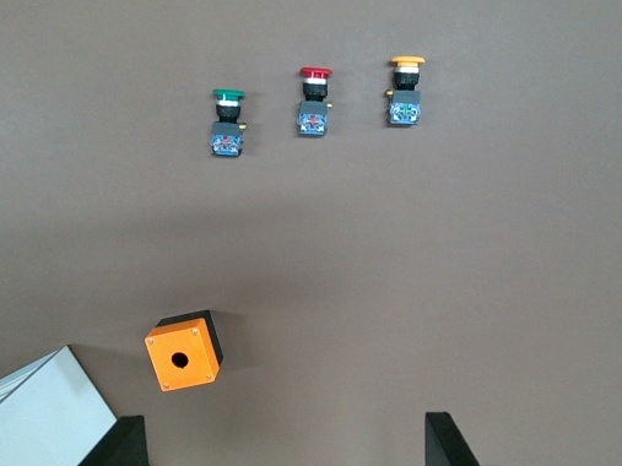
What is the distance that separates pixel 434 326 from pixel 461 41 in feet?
1.210

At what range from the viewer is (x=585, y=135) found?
1.947 feet

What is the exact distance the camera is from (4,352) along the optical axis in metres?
0.667

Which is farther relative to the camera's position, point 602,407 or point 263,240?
point 602,407

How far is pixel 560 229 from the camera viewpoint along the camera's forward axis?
61.9 cm

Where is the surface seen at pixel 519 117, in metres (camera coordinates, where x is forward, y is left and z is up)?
(0.590, -0.260, 0.144)

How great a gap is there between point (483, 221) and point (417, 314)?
0.502ft

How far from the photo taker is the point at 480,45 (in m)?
0.574

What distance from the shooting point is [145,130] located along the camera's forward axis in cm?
60.2

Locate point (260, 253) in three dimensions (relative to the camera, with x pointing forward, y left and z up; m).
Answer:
(0.632, 0.067, -0.027)

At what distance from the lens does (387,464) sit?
698 mm

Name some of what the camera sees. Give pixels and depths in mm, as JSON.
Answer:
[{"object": "green button", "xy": [226, 122], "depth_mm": 583}]

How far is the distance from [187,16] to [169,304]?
367mm

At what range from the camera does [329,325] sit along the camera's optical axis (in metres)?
0.653

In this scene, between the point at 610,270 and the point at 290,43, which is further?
the point at 610,270

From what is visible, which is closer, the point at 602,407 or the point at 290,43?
the point at 290,43

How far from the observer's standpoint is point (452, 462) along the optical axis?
0.116 meters

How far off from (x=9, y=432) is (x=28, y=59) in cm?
43.4
